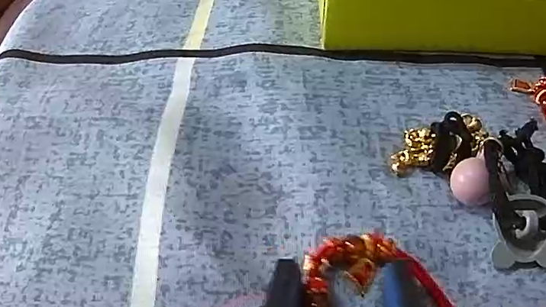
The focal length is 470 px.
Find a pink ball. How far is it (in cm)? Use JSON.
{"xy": [468, 180], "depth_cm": 13.9}
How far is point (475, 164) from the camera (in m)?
0.140
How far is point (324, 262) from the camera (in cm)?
12.6
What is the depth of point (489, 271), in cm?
13.0
